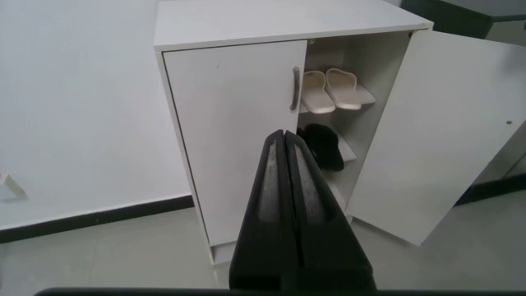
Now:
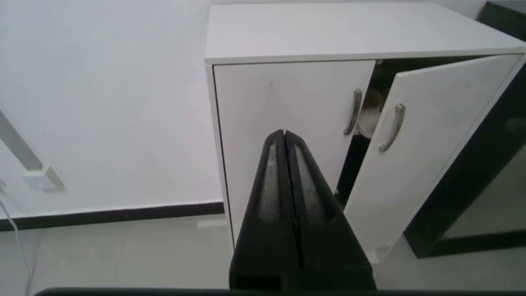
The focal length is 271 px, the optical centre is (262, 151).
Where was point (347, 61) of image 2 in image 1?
[282, 42]
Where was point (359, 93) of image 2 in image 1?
[297, 70]
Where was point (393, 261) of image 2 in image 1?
[357, 230]
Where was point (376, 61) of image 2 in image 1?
[308, 40]
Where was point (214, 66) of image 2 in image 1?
[164, 52]
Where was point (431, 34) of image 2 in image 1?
[356, 16]
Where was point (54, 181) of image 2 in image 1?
[15, 190]
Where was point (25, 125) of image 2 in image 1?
out of view
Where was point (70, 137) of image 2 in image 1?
[28, 143]
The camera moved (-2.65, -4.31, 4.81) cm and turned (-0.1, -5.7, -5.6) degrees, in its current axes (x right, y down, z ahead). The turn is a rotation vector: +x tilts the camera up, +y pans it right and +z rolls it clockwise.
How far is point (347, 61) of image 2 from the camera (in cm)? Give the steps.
In image 1: (282, 42)
Lens distortion: small
With the camera's turn undone = (282, 42) rotated by (0.1, 5.7, 5.6) degrees = (320, 44)
Disparity in x = 320 - 347 = -27 px
Pixels from centre = 320 - 262 = 58 px
Depth = (focal length · move right - pixels from centre · move ahead) / disparity = (271 · (-2.65) - 58 · 4.81) / (-27) = (-718.15 - 278.98) / (-27) = -997.13 / (-27) = 36.9 cm
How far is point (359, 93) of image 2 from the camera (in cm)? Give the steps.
In image 1: (297, 70)
Lens distortion: small
With the camera's turn undone = (297, 70) rotated by (0.1, 5.7, 5.6) degrees = (333, 73)
Disparity in x = 333 - 359 = -26 px
Pixels from centre = 333 - 262 = 71 px
Depth = (focal length · move right - pixels from centre · move ahead) / disparity = (271 · (-2.65) - 71 · 4.81) / (-26) = (-718.15 - 341.51) / (-26) = -1059.66 / (-26) = 40.8 cm
